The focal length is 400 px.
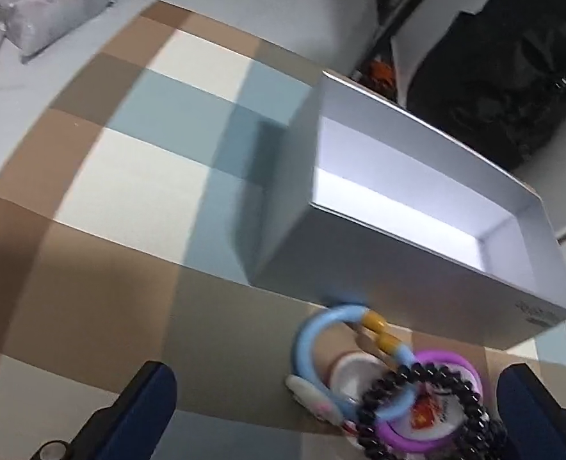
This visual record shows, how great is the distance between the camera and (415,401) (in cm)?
15.7

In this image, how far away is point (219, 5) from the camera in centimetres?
117.0

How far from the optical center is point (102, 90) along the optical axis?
20.8cm

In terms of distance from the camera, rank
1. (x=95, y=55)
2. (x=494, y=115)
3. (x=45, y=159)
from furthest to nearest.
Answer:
(x=494, y=115) > (x=95, y=55) > (x=45, y=159)

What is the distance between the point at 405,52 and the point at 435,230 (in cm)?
118.4

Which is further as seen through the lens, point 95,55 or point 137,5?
point 137,5

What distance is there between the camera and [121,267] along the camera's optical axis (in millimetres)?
160

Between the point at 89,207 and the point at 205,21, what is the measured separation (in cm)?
20.6

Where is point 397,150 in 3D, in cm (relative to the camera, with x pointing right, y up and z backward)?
(7.0, 5.0, -23.5)

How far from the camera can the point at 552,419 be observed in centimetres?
6.4

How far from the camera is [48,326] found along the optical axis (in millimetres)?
132

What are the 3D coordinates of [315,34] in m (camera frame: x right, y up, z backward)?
(0.099, 0.714, -1.317)

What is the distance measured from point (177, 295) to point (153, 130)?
0.098 metres

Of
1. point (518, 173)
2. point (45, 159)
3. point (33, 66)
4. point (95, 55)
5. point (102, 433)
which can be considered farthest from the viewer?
point (33, 66)

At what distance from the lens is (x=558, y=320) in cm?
18.4

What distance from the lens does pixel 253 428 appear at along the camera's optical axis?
0.475 ft

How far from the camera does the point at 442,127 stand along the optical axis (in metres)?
0.559

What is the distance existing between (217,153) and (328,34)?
4.432ft

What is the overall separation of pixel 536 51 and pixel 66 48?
0.970m

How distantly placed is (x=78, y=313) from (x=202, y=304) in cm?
5.5

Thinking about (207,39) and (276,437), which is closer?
(276,437)

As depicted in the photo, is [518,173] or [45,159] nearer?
[45,159]

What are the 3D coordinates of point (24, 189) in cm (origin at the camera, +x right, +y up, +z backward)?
(-12.2, 2.1, -15.6)
